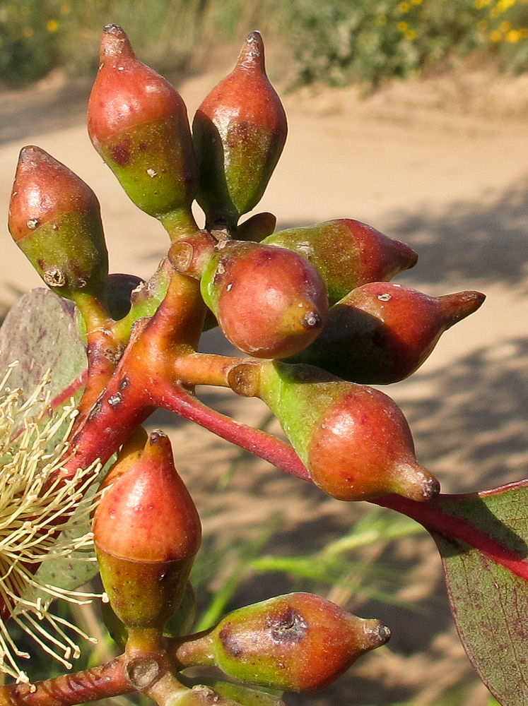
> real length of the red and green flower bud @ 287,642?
about 1.9 centimetres
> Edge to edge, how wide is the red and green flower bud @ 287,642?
about 0.8 centimetres
